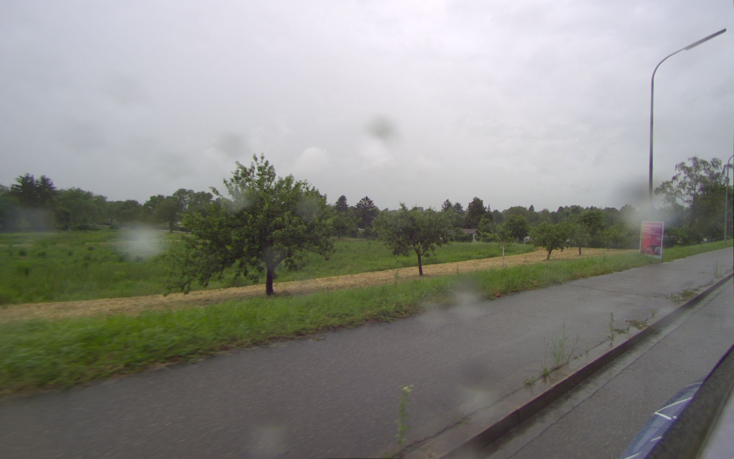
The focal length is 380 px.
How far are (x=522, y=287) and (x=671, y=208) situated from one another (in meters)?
79.3

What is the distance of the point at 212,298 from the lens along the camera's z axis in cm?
1775

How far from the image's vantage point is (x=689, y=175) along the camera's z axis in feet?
215

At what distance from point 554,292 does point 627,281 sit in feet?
10.6

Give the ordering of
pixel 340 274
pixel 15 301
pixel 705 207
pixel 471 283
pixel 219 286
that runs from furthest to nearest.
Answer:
pixel 705 207 > pixel 340 274 > pixel 219 286 > pixel 15 301 > pixel 471 283

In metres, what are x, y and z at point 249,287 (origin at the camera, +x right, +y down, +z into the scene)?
(-7.36, 3.92, 24.80)

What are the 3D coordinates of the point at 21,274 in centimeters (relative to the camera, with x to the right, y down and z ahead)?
(-2310, 325, 2574)

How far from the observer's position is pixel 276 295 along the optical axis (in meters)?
17.6

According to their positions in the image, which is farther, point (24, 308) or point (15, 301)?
point (15, 301)

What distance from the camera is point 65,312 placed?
15454mm

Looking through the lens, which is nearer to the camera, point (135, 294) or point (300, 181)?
point (300, 181)

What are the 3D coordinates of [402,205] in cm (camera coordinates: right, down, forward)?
(253, -118, 2391)

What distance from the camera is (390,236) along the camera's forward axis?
24.3 m

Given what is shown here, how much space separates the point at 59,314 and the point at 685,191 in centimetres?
8442

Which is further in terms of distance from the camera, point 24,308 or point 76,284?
point 76,284

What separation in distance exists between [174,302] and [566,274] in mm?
15406

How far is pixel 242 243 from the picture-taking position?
14.6 metres

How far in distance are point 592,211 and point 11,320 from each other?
7693cm

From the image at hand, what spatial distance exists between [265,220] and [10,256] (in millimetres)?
49358

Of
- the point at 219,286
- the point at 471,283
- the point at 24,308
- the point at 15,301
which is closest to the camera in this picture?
the point at 471,283

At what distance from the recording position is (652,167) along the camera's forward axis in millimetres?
16603

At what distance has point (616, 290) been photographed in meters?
8.27

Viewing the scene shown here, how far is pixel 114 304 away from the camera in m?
18.3
